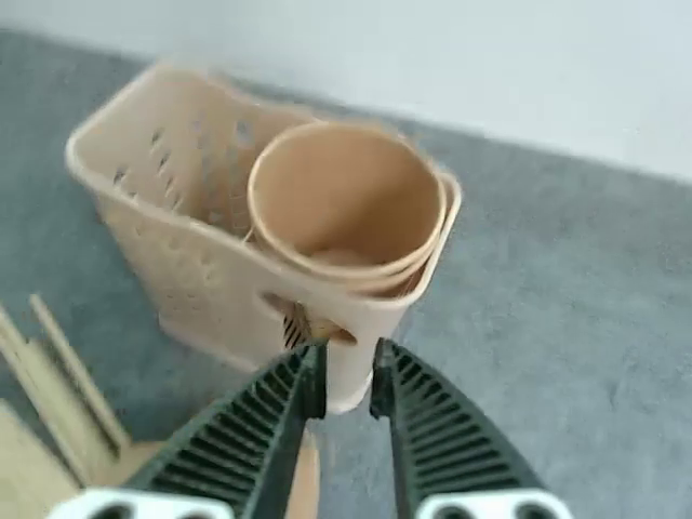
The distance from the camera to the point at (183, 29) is 41.6 centimeters.
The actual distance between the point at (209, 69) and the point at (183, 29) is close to 3.9 centimeters.
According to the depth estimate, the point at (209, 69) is 44.6 centimeters from the camera.
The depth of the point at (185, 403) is 29.3 centimeters.
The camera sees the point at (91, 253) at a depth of 33.5 centimeters.
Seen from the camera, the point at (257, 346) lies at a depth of 26.7 centimeters.
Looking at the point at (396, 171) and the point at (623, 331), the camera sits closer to the point at (396, 171).
